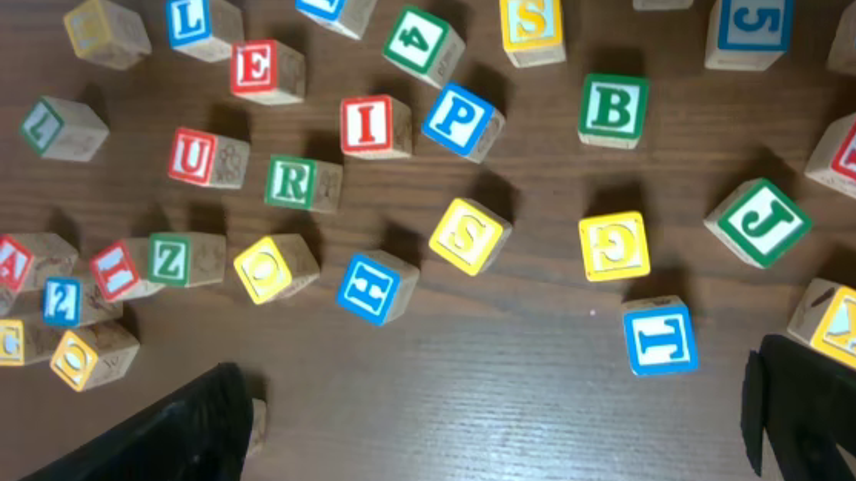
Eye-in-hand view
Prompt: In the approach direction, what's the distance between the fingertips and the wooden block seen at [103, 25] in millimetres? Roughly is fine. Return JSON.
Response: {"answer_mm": 258}

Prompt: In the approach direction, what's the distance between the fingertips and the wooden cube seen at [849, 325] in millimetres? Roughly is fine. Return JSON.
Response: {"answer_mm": 104}

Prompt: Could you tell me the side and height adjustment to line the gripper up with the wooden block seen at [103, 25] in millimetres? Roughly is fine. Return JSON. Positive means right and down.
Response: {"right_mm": -243, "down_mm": -50}

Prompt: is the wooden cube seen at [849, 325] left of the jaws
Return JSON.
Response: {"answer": false}

